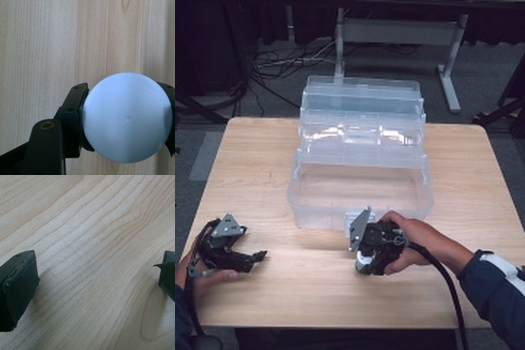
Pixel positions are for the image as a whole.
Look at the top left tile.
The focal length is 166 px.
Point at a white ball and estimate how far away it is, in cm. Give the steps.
Pixel: (127, 122)
Edge pixels: (127, 72), (127, 162)
Apparent size = 162 - 72 = 90 px
Actual size: about 4.2 cm
Depth = focal length * actual size / apparent size = 166 * 4.2 / 90 = 7.7 cm
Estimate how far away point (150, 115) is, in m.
0.077
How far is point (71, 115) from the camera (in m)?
0.073
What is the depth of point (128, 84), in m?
0.080
